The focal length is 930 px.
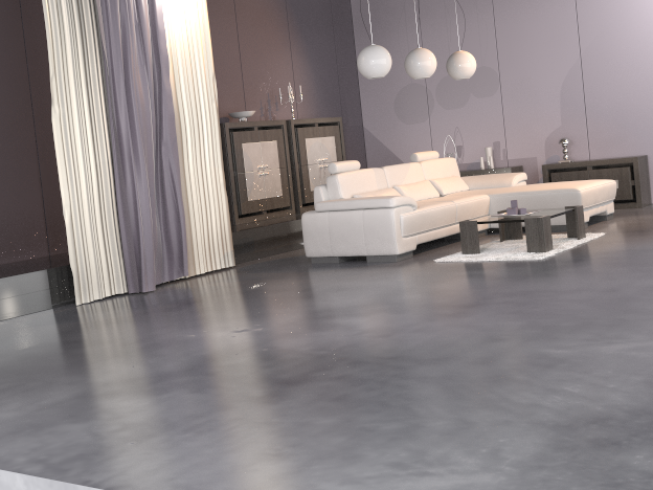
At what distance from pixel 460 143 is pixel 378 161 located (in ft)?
4.04

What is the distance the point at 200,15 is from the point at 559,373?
552 centimetres

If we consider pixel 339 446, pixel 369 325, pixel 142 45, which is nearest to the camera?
pixel 339 446

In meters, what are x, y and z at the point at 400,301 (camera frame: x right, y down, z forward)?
(0.45, 0.34, 5.69)

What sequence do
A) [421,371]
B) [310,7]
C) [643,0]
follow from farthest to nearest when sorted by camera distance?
[310,7]
[643,0]
[421,371]

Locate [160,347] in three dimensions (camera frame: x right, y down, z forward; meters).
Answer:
(-0.89, 0.55, 4.95)

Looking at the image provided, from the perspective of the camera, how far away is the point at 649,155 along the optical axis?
10.5m

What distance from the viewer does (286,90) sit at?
11.1m

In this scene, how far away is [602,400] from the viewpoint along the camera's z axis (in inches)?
128

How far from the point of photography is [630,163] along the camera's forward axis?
10.5 meters

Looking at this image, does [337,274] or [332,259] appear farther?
[332,259]

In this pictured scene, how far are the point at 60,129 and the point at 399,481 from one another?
4.95m

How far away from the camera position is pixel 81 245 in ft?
22.7

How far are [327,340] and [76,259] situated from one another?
116 inches

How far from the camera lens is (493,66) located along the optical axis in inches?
448

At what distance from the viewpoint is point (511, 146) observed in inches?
449

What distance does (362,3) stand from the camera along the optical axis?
12257 millimetres

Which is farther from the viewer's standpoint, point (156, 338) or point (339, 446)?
point (156, 338)

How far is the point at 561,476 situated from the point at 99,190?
5.25 m

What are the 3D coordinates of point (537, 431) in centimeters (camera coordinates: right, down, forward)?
(65, 58, 297)

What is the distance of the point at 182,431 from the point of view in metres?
3.32

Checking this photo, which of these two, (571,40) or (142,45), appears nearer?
(142,45)

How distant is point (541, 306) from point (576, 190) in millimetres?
3745
